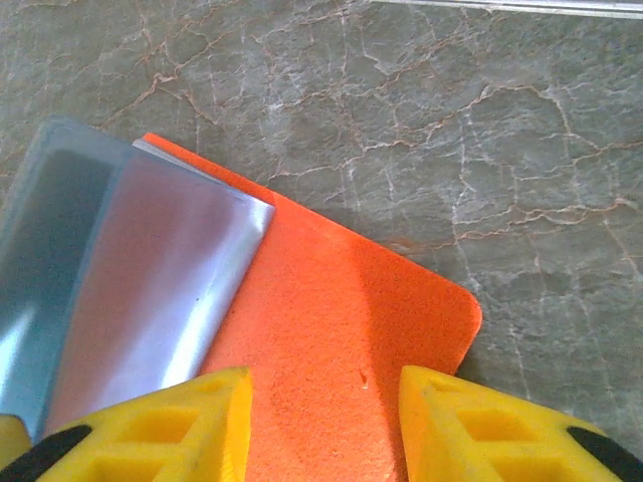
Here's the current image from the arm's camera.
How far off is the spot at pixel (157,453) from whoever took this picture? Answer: 5.8 centimetres
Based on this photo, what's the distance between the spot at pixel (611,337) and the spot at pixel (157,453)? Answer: 9.5 centimetres
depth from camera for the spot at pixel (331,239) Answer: 10.8 centimetres
